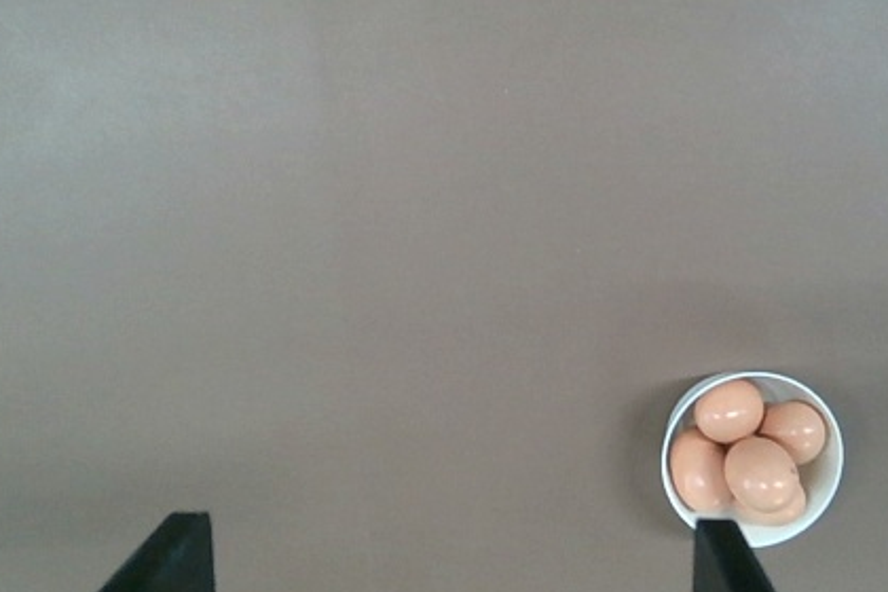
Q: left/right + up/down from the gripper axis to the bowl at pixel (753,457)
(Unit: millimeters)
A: right by 164 millimetres, down by 118 millimetres
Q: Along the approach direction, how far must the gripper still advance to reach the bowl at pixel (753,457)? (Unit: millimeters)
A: 334 millimetres
